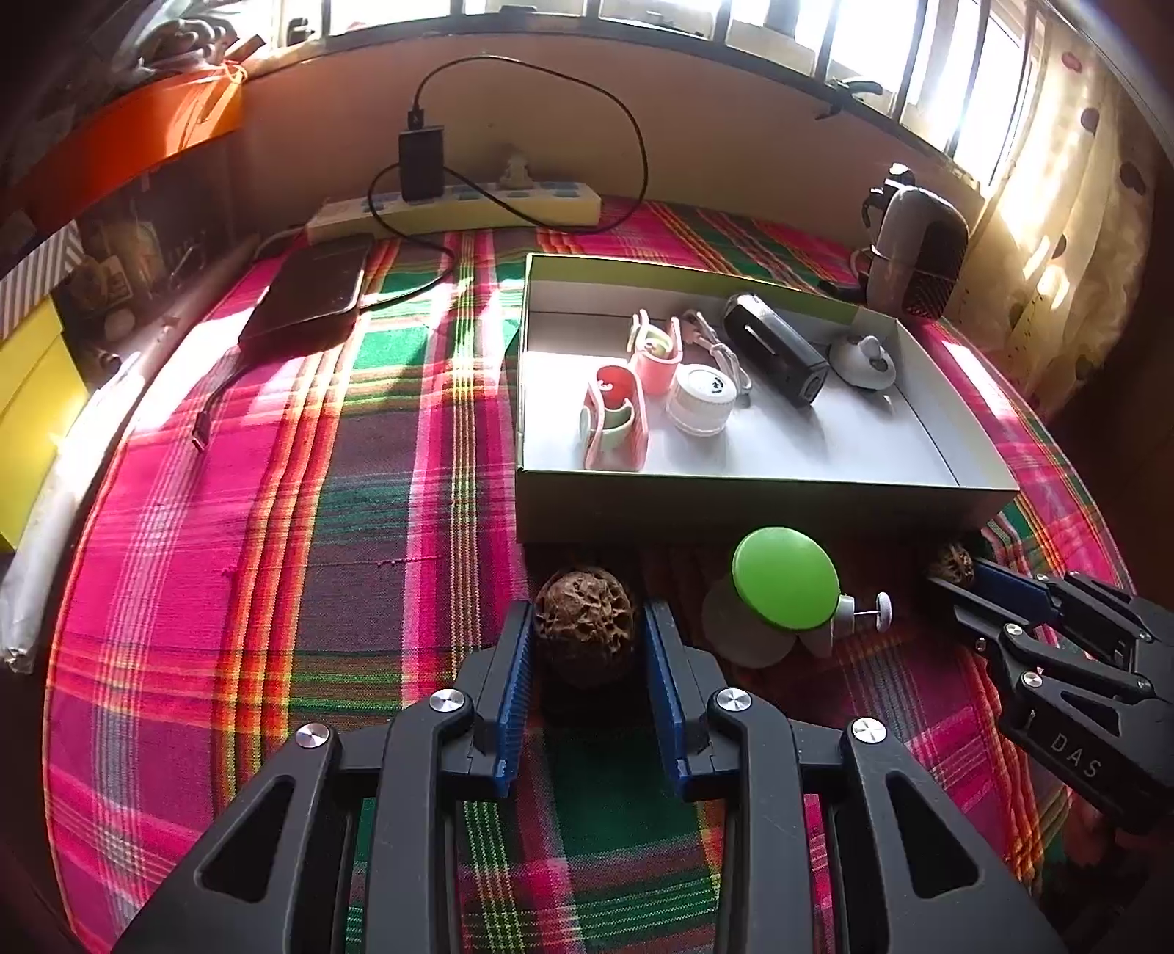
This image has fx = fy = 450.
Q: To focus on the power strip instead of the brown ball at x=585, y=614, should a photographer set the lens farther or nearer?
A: Farther.
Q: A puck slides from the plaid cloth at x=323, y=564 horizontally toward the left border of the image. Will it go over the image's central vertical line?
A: No.
